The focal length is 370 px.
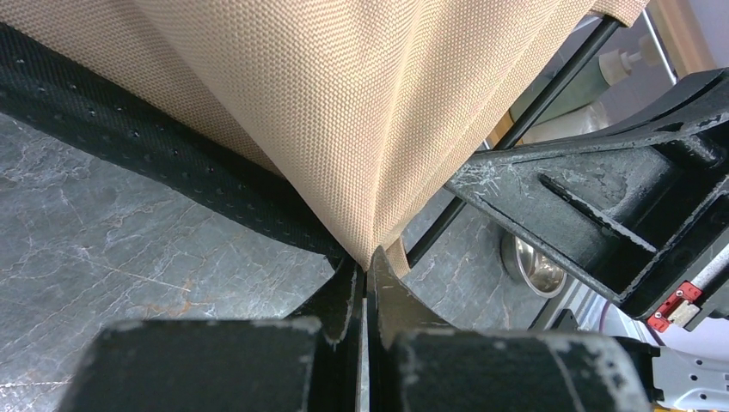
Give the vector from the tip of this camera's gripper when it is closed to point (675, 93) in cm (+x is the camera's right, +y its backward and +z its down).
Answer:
(13.2, -0.8, -6.7)

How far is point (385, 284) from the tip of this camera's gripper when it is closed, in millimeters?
49

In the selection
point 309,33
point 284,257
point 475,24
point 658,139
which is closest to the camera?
point 309,33

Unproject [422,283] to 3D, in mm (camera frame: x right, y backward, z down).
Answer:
(63, -450, 93)

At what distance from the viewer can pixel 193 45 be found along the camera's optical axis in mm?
68

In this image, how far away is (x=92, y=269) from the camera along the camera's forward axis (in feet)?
0.878

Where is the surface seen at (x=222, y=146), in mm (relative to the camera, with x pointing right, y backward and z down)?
(-39, -97, -16)

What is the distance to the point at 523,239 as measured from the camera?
145 millimetres

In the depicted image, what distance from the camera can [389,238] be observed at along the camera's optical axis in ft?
0.408

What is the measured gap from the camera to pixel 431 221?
478 mm

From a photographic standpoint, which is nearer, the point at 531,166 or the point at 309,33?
the point at 309,33

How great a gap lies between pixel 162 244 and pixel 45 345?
9.5 centimetres

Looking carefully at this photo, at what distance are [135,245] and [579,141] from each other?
30.5cm

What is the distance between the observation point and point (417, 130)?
106mm

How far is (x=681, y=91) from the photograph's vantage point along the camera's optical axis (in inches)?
6.14

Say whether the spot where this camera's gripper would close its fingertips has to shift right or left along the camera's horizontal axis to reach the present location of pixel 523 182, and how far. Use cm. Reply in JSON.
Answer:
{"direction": "right", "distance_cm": 6.1}

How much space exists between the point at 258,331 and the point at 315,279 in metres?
0.345

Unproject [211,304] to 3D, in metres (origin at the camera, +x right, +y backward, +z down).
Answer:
(-0.133, -0.309, 0.082)

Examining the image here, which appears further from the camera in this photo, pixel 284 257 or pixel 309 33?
pixel 284 257

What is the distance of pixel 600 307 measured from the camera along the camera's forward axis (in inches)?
27.20

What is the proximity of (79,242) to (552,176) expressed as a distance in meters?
0.309

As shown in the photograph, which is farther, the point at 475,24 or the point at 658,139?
the point at 658,139

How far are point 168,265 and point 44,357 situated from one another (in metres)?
0.092

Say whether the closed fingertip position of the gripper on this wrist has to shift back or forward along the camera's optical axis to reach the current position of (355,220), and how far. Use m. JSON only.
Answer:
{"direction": "back", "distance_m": 0.047}

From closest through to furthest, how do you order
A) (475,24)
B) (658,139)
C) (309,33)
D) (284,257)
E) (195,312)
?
1. (309,33)
2. (475,24)
3. (658,139)
4. (195,312)
5. (284,257)

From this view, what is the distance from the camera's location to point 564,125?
57.0 cm

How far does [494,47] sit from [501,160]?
0.049m
